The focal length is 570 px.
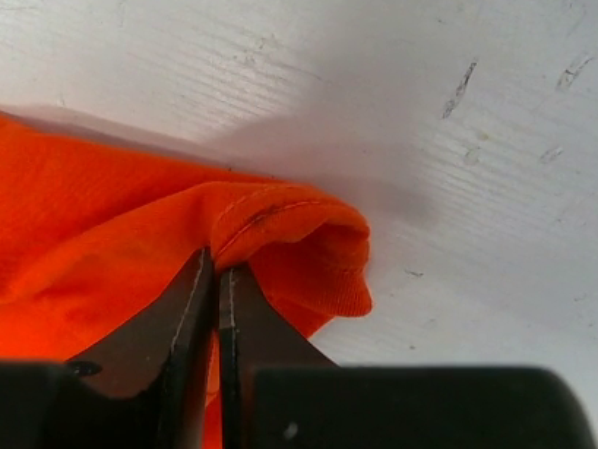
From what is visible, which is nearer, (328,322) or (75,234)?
(75,234)

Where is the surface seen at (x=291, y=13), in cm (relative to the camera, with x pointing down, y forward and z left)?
(-5.2, 14.0, 0.2)

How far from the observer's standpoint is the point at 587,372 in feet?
0.588

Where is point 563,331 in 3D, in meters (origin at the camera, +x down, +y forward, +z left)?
(0.031, 0.174, -0.076)

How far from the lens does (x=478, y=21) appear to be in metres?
0.135

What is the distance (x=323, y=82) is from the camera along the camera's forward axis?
5.82 inches

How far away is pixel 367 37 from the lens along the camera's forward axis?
14.1 cm

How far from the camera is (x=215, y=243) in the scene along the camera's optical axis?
5.52 inches

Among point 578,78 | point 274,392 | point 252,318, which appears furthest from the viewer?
point 578,78

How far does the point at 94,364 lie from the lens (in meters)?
0.075

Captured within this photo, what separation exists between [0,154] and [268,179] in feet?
0.266

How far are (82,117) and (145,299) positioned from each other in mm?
58

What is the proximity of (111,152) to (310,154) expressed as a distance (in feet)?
0.188

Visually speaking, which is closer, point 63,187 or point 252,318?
point 252,318

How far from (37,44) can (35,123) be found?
25mm

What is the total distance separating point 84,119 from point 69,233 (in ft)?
0.113

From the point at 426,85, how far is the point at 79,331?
130mm

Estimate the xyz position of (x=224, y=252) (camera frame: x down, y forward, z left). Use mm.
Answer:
(7, 137, 18)

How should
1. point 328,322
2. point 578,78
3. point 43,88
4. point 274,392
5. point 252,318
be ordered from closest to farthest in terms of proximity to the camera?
point 274,392 < point 252,318 < point 578,78 < point 43,88 < point 328,322

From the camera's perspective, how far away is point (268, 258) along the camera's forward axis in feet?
0.535

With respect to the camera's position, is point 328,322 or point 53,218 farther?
point 328,322

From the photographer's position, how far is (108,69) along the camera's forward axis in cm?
15.5

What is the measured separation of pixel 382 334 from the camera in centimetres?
18.5
